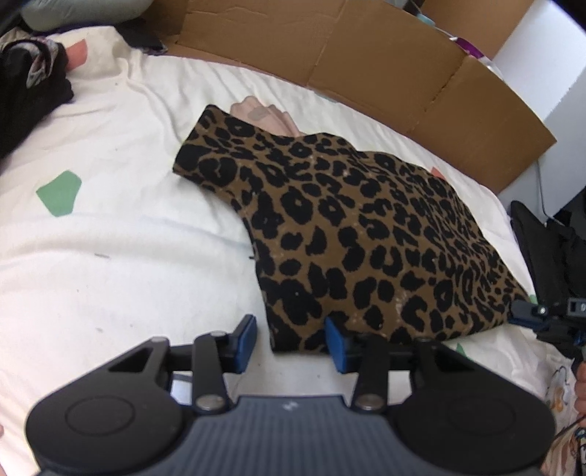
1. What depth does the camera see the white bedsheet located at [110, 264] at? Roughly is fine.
That's 13cm.
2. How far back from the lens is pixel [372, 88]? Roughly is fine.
Roughly 41cm.
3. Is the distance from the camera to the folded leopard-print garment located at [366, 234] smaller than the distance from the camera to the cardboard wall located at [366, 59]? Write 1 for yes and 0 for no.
1
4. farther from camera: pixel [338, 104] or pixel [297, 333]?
Pixel [338, 104] is further away.
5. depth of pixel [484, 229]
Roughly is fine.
It's about 35cm away.
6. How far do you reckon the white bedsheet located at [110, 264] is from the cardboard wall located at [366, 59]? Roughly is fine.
48cm
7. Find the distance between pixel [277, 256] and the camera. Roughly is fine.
17cm, roughly.
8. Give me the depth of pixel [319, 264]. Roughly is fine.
About 17cm.
